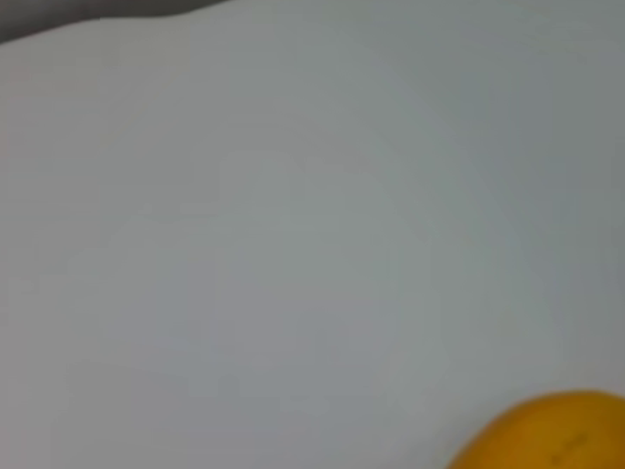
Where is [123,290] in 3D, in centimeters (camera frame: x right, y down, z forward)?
(-6.5, 1.9, 29.2)

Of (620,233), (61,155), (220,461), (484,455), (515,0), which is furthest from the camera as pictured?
(515,0)

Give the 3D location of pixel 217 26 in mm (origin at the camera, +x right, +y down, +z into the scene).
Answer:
(-46, -100, 412)

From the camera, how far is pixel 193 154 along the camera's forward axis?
1.125 feet

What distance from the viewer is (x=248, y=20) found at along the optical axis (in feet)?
1.356

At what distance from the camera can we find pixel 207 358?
267mm

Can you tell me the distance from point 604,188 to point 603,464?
130 mm

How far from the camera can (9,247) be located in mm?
313

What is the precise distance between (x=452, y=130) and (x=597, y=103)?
0.187 feet

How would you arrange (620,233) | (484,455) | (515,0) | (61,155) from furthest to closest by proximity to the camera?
(515,0), (61,155), (620,233), (484,455)

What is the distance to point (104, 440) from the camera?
24.9 centimetres

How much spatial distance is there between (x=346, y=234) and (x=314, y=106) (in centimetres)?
7.9

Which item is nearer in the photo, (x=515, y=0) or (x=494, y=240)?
(x=494, y=240)

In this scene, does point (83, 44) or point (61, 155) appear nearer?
point (61, 155)

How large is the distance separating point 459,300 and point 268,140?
112mm

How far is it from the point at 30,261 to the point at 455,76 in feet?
0.618

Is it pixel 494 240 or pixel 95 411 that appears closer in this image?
pixel 95 411

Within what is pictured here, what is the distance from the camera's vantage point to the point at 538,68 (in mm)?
363

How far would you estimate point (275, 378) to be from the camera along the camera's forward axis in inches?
10.23

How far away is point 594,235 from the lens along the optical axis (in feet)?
0.953

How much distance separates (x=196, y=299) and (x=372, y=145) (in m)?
0.098

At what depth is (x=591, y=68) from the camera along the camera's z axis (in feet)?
1.180

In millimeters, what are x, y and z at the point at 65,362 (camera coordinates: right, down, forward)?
(-79, 41, 271)
